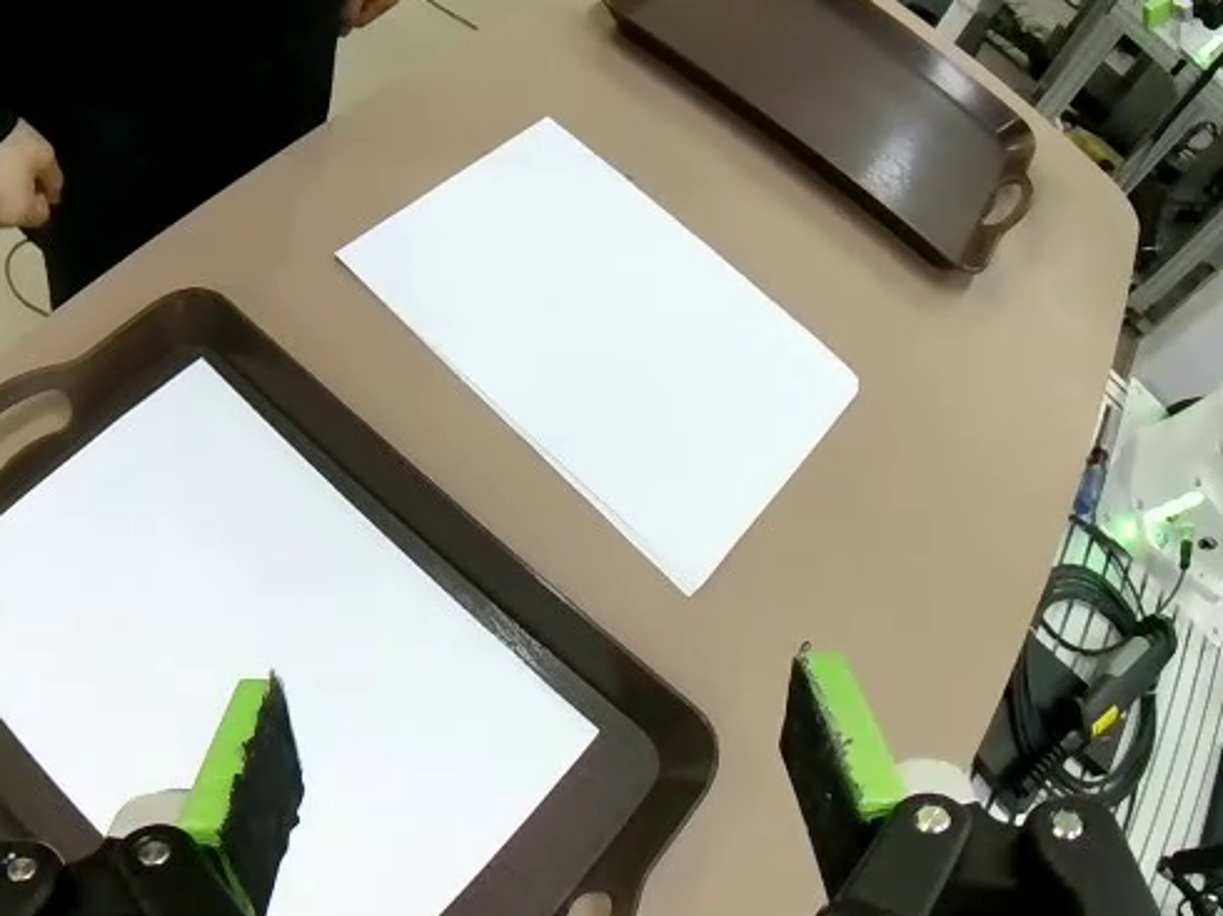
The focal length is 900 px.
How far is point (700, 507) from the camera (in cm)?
52.3
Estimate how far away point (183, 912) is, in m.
0.081
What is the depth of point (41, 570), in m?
0.417
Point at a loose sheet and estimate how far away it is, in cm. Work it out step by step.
Pixel: (607, 333)
Opposite edges: (453, 178), (778, 492)
Apparent size = √((778 - 453)² + (492 - 178)²) = 452 px
Actual size ≈ 29.8 cm
Depth = focal length · actual size / apparent size = 900 · 29.8 / 452 = 59.3 cm
